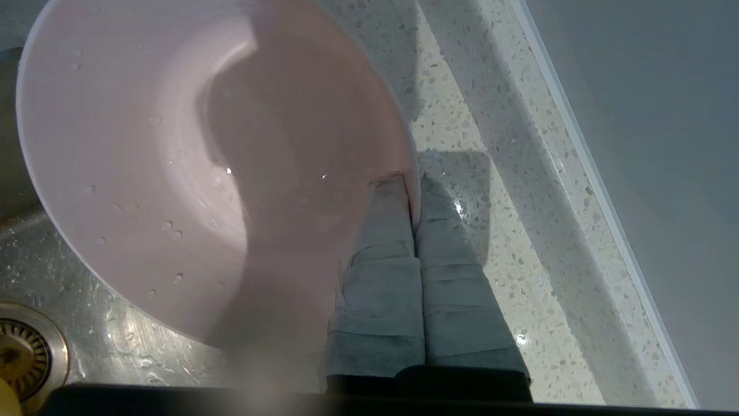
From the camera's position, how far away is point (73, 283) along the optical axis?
33.4 cm

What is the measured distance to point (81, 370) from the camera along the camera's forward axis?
1.083ft

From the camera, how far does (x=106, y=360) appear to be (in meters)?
0.34

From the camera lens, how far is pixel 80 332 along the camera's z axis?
331mm

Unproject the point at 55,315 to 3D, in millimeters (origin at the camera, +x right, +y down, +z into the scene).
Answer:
(-282, 95, 330)

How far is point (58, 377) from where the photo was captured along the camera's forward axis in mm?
327

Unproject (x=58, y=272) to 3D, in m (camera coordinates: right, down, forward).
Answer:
(-0.282, 0.057, 0.332)

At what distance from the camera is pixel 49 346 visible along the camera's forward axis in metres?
0.33

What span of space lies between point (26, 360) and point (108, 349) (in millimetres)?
63

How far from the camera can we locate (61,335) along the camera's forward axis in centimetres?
32.7

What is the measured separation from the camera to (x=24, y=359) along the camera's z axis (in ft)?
1.06

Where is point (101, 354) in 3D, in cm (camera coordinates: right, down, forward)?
(-24.4, 13.1, 33.3)

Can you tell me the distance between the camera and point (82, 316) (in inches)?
13.08
